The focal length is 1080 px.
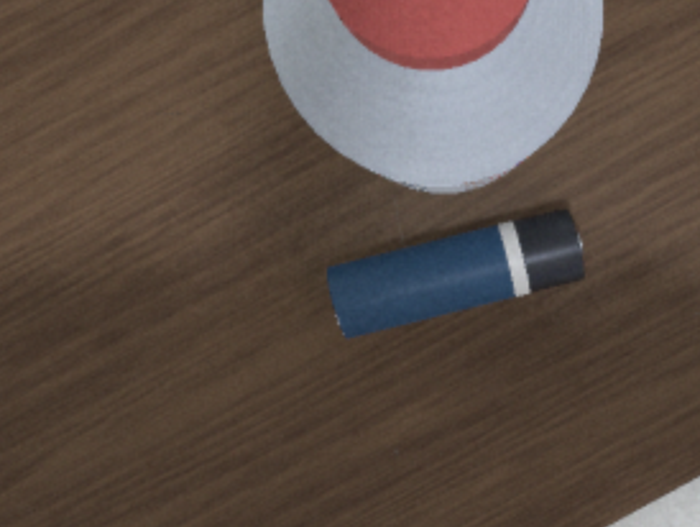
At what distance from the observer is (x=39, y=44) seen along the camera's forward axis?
1.070 ft

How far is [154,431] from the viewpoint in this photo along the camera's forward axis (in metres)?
0.329

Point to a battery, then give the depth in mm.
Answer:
(456,272), 297 mm

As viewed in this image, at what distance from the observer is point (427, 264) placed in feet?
0.980

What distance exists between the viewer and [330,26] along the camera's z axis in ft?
0.564
